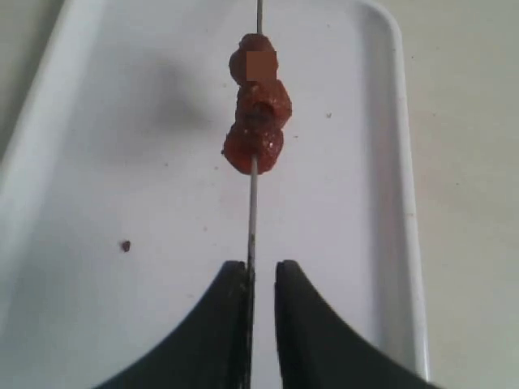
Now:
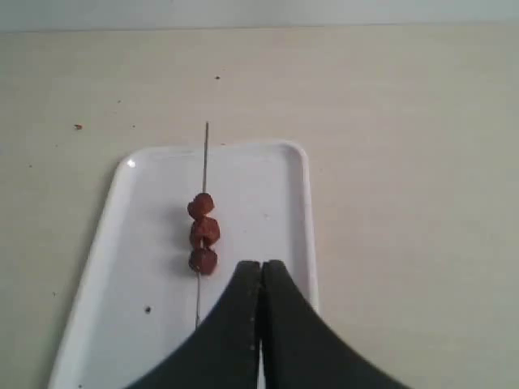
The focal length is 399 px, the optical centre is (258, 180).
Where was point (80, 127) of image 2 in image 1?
out of view
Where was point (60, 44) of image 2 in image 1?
out of view
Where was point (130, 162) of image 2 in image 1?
out of view
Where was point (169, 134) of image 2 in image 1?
out of view
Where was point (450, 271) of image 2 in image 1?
out of view
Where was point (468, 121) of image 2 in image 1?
out of view
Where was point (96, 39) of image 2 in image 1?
out of view
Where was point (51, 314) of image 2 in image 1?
out of view
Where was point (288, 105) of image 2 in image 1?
out of view
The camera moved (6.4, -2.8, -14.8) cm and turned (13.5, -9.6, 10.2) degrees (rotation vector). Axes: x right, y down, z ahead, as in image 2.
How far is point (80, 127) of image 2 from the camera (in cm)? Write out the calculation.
Match in image 1: out of view, so can't triangulate
Depth ≈ 47.0 cm
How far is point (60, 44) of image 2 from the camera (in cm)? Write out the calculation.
Match in image 1: out of view, so can't triangulate
Depth ≈ 58.6 cm
